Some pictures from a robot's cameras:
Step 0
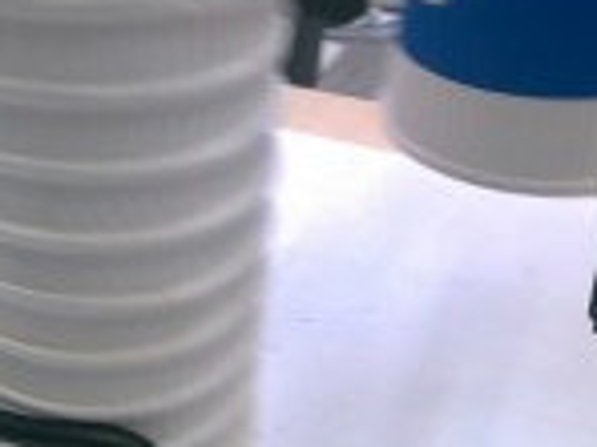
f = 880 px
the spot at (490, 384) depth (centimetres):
40.6
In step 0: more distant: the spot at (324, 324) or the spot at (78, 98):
spot at (324, 324)
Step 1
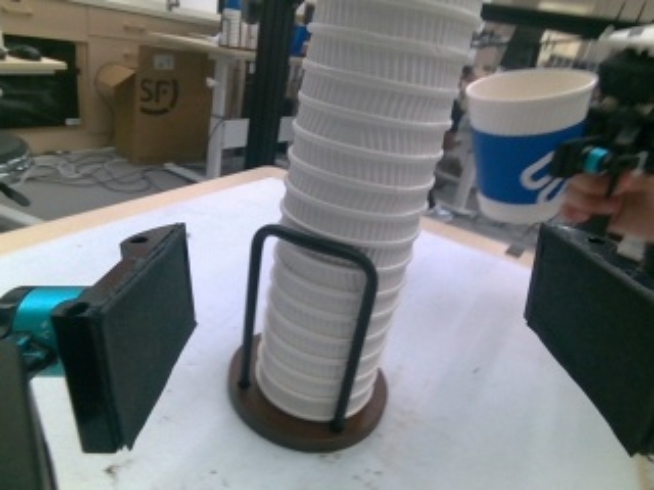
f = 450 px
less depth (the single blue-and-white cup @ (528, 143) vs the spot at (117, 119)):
single blue-and-white cup @ (528, 143)
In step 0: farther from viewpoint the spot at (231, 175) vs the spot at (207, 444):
spot at (207, 444)
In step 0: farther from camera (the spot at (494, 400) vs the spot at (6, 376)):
spot at (494, 400)
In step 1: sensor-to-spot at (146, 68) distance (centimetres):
232.5
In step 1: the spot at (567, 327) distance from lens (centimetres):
8.0
